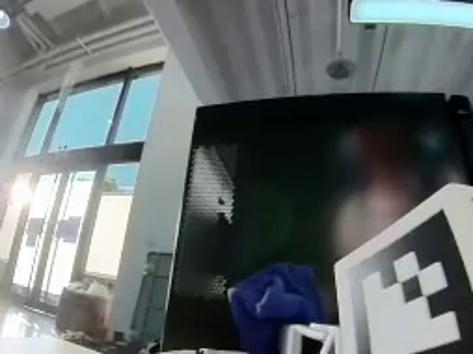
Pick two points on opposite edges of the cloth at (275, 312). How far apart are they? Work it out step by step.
True size ≈ 8.0 cm
Opposite edges: (234, 324), (322, 300)
Size in pixels = sqrt((322 - 234)^2 + (324 - 300)^2) = 91 px
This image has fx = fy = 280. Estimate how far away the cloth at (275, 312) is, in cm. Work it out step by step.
Distance = focal length * true size / size in pixels = 280 * 8.0 / 91 = 24.6 cm
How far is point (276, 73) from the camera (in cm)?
237.3
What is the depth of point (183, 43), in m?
1.884
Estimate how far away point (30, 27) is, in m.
4.636
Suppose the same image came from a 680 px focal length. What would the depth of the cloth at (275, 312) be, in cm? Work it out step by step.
Distance = focal length * true size / size in pixels = 680 * 8.0 / 91 = 59.8 cm
